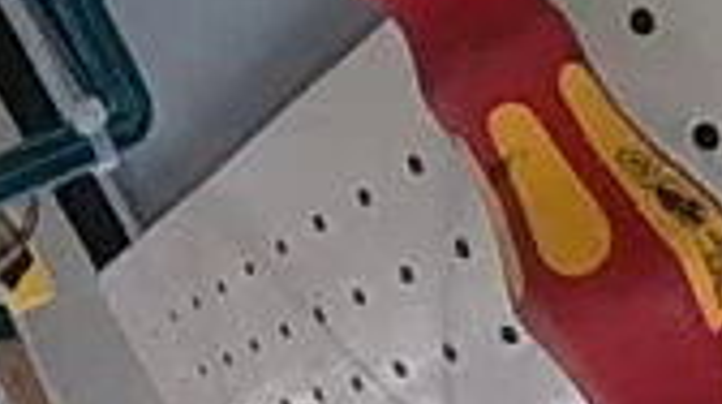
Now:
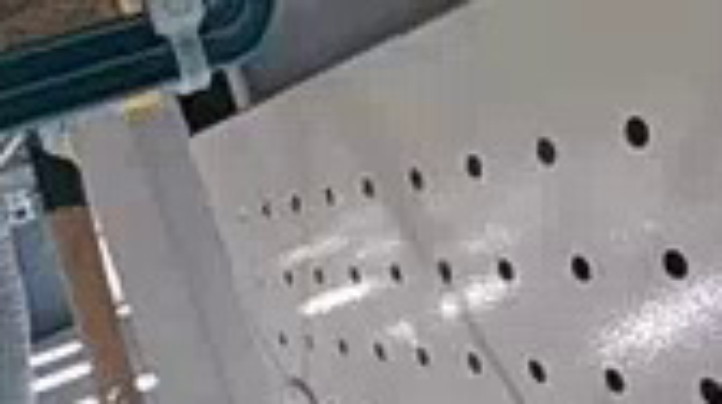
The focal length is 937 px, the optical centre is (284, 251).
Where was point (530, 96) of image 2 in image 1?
[345, 160]
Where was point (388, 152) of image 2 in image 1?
[259, 232]
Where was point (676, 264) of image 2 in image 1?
[464, 249]
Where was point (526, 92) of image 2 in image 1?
[341, 157]
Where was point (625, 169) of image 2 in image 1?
[415, 192]
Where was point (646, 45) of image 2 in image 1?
[405, 103]
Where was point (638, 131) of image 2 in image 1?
[416, 163]
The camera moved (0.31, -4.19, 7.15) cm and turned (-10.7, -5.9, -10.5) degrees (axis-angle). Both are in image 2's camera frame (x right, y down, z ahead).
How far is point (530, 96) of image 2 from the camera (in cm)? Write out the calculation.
Match in image 1: (345, 160)
Lens distortion: small
Without the rotation = (345, 160) rotated by (10.7, 5.9, 10.5) degrees = (480, -1)
Disparity in y = -1 - 96 = -97 px
Pixels from centre = -1 - 251 = -252 px
Depth = (focal length · move down - pixels from centre · move ahead) / disparity = (937 · (-4.19) - (-252) · 7.15) / (-97) = (-3926.03 - (-1801.8)) / (-97) = -2124.23 / (-97) = 21.9 cm
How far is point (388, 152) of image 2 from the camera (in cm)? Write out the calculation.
Match in image 1: (259, 232)
Lens distortion: small
Without the rotation = (259, 232) rotated by (10.7, 5.9, 10.5) degrees = (376, 59)
Disparity in y = 59 - 152 = -93 px
Pixels from centre = 59 - 251 = -192 px
Depth = (focal length · move down - pixels from centre · move ahead) / disparity = (937 · (-4.19) - (-192) · 7.15) / (-93) = (-3926.03 - (-1372.8)) / (-93) = -2553.23 / (-93) = 27.5 cm
